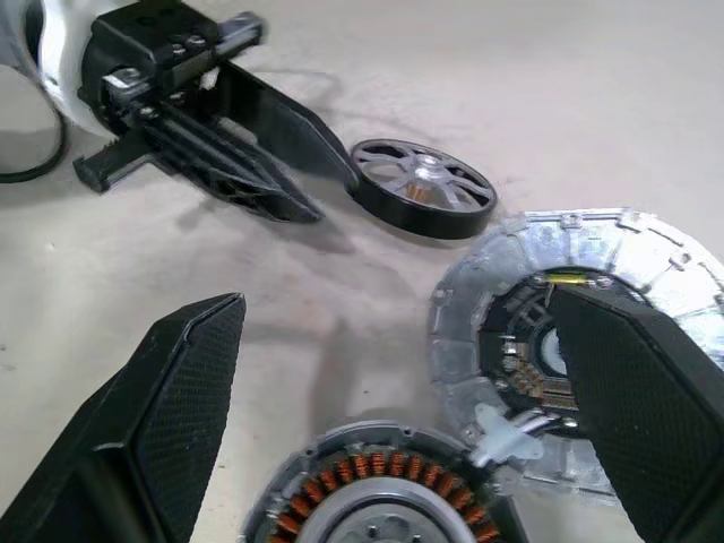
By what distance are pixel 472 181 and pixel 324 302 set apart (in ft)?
0.359

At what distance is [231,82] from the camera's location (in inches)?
7.40

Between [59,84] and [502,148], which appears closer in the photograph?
[59,84]

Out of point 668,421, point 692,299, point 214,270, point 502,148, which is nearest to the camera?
point 668,421

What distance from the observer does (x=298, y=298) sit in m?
0.216

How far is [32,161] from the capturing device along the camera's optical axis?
26.2cm

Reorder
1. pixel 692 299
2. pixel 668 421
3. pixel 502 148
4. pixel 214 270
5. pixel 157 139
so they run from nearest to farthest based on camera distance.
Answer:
1. pixel 668 421
2. pixel 692 299
3. pixel 157 139
4. pixel 214 270
5. pixel 502 148

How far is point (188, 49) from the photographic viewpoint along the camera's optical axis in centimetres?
16.4

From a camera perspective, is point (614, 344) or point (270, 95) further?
point (270, 95)

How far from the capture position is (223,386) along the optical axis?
88mm

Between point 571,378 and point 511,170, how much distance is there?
0.219 meters

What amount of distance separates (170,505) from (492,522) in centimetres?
11.7

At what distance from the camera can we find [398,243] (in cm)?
24.3

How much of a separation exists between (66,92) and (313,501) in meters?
0.176

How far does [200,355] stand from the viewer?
0.076m

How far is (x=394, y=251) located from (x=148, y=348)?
178mm

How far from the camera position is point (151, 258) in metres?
0.226

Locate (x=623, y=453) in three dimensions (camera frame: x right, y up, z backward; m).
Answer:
(0.044, -0.030, -0.073)

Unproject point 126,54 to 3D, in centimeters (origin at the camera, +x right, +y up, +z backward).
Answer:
(-8.1, 7.6, -15.6)

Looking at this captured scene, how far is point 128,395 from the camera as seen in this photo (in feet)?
0.201

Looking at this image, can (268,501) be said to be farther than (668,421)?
Yes

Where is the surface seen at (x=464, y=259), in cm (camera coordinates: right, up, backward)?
(3.7, 0.4, -15.5)

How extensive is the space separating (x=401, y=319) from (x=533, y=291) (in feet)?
0.250
